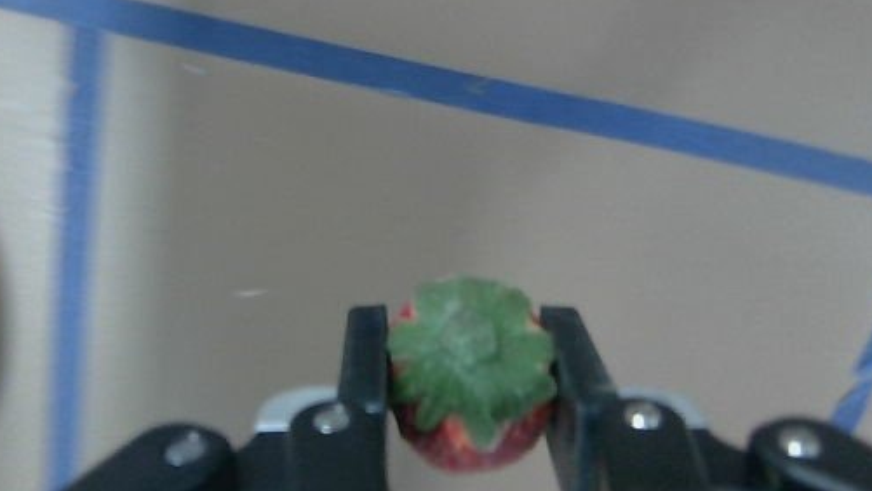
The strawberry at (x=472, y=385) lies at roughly 13 cm from the camera.
